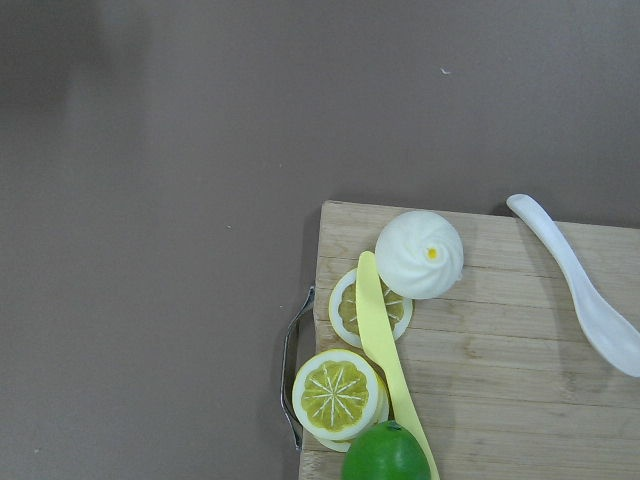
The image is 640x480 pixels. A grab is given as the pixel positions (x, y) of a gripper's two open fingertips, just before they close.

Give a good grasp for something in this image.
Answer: [[407, 196], [423, 312]]

